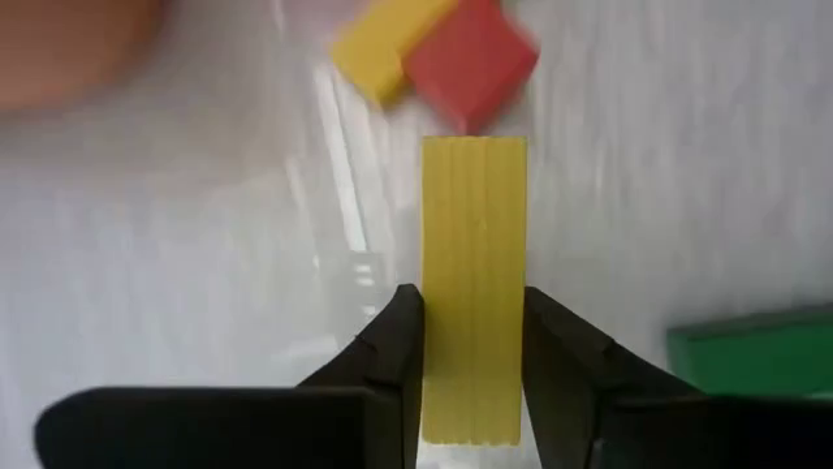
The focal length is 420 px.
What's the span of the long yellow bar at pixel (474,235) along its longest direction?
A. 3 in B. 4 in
A. 3 in
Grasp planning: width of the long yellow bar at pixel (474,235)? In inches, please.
1 in
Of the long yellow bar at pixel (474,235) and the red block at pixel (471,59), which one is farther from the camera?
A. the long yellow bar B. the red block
B. the red block
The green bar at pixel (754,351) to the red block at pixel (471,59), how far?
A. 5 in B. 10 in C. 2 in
A. 5 in
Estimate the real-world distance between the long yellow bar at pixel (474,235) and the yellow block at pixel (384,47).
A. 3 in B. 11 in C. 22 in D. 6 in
A. 3 in
